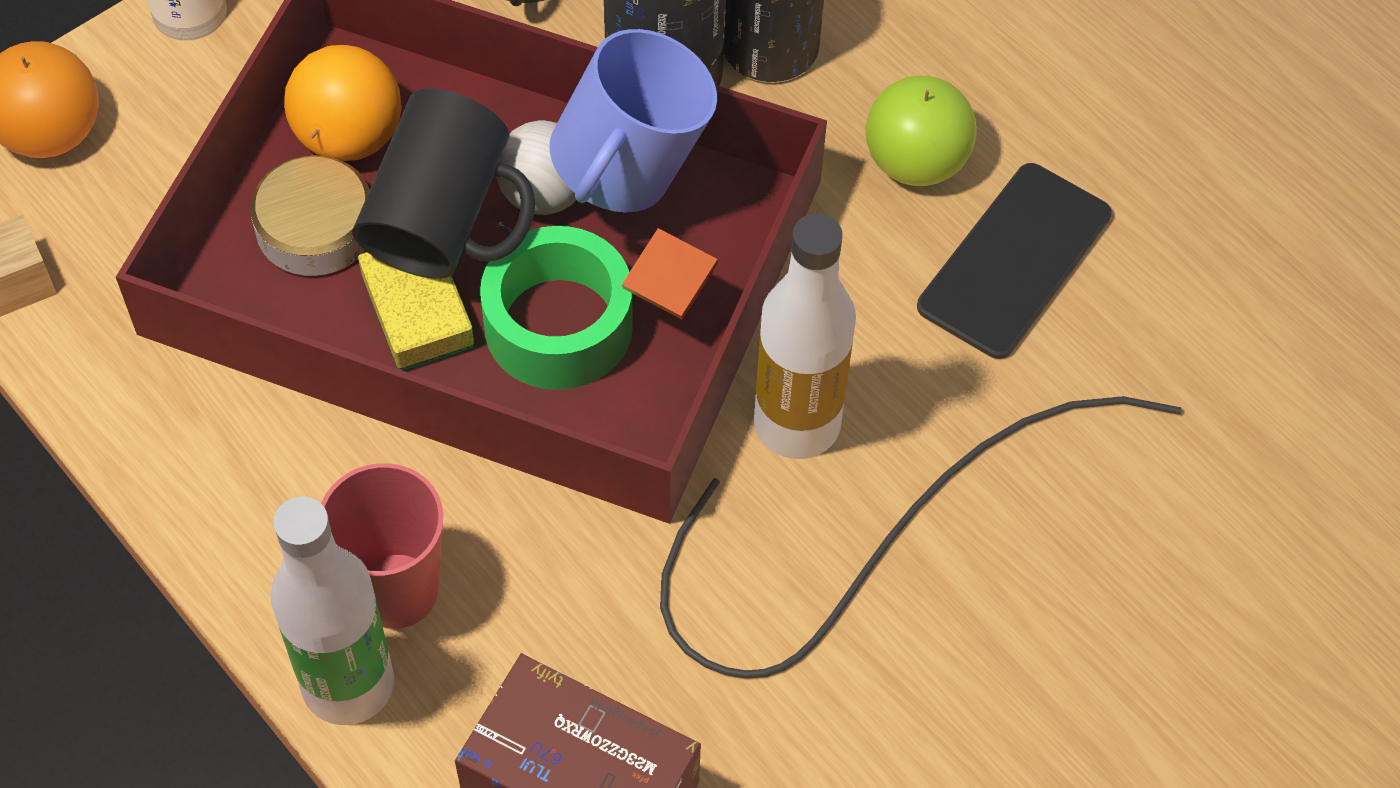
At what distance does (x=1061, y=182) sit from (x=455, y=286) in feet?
1.465

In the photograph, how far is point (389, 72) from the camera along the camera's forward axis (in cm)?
167.7

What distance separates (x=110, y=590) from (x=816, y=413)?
1.029 m

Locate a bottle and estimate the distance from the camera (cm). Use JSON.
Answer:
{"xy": [805, 346], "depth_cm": 147.5}

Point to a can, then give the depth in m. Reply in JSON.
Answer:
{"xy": [309, 215], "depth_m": 1.646}

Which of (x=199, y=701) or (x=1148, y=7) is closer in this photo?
(x=1148, y=7)

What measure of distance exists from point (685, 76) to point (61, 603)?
1.014m

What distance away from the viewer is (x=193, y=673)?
227.4cm

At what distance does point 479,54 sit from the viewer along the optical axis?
1732 mm

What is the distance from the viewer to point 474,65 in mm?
1746

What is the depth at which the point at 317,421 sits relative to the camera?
1607mm

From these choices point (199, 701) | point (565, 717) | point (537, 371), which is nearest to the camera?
point (565, 717)

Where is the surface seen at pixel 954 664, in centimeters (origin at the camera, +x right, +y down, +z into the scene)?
(16.5, 17.6, 152.6)

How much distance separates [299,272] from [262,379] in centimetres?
8.4

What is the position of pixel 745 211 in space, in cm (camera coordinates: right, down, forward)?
(3.3, -13.2, 169.6)

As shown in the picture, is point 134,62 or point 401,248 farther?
point 134,62

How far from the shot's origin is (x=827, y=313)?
146.0cm

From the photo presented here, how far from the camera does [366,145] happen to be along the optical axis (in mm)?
1669

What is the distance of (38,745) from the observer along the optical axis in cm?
223.5
